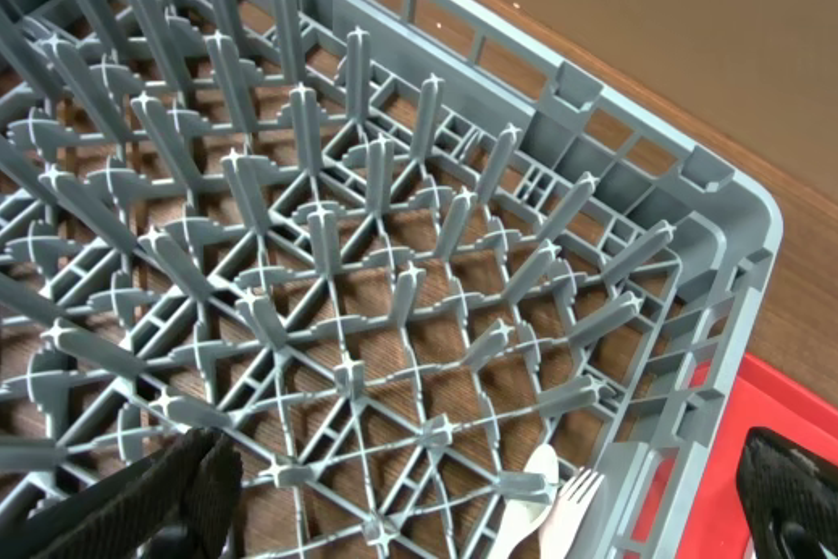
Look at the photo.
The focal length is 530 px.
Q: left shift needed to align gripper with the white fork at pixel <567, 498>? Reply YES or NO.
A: NO
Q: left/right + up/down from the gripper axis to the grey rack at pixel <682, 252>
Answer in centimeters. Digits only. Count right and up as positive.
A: 13.8, -8.0
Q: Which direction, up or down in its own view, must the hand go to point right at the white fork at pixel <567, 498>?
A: down
